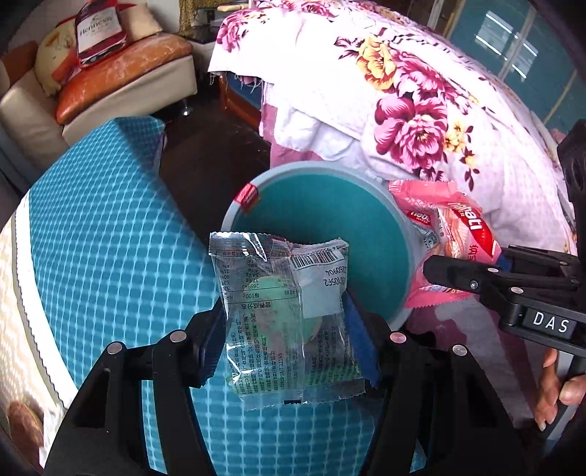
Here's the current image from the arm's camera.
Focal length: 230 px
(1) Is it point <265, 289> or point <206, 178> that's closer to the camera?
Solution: point <265, 289>
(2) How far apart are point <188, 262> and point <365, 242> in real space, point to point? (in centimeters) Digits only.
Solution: 27.4
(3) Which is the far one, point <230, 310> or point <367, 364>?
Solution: point <230, 310>
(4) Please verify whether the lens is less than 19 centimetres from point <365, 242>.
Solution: no
